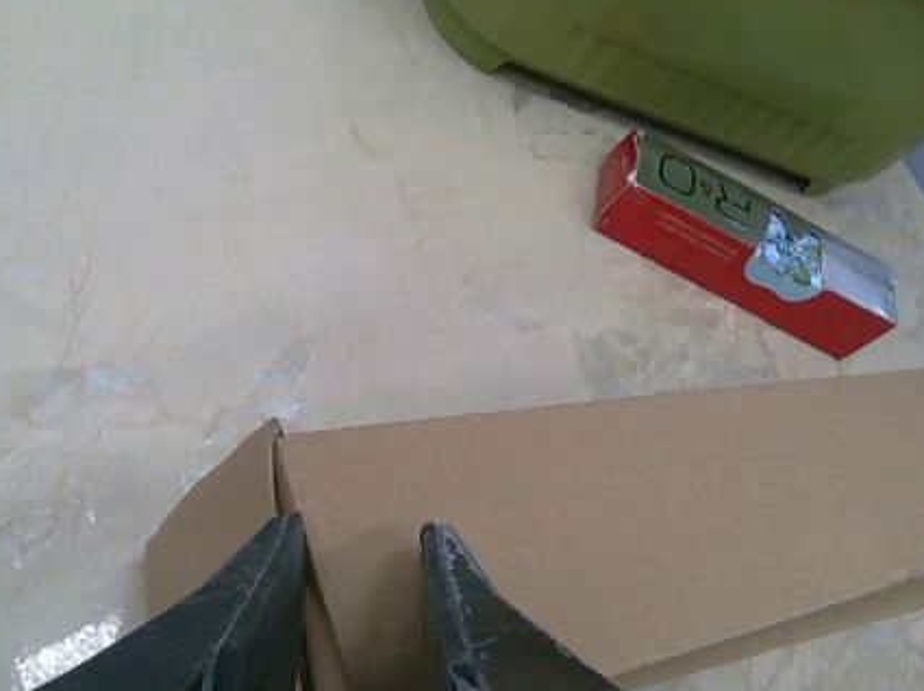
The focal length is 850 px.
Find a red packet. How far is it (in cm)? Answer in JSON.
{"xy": [742, 240], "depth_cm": 46.8}
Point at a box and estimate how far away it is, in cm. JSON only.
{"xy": [677, 505], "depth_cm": 19.0}
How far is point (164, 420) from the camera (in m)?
0.347
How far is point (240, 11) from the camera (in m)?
0.452
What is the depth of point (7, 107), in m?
0.377
